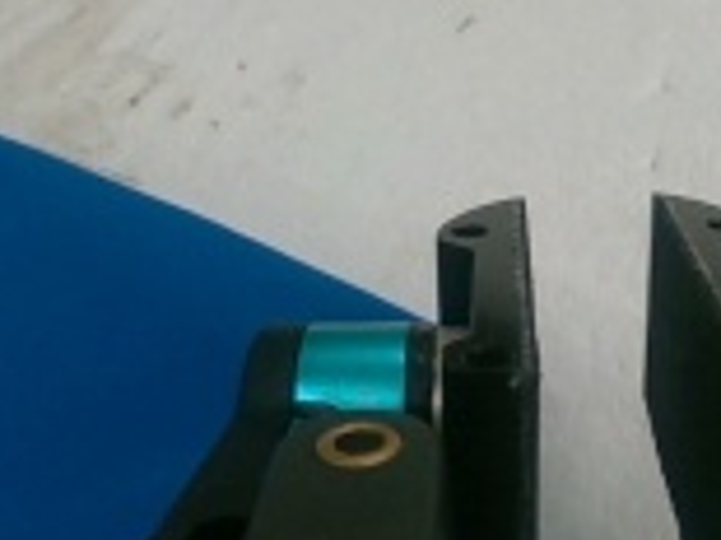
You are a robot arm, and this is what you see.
Of the spot at pixel [62, 360] and the spot at pixel [593, 467], the one nearer the lens is the spot at pixel [593, 467].
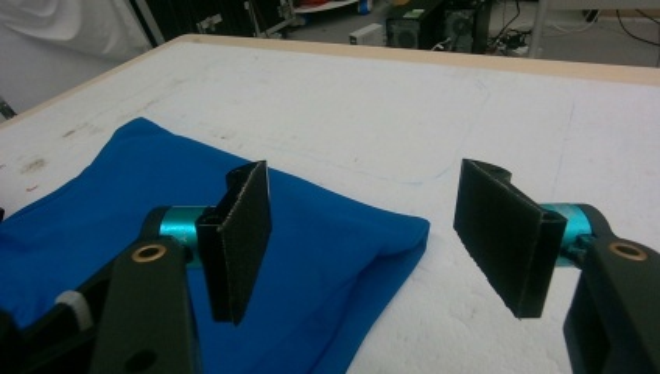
Of the spot at pixel [450, 81] and the spot at pixel [561, 144], the one nearer the lens is the spot at pixel [561, 144].
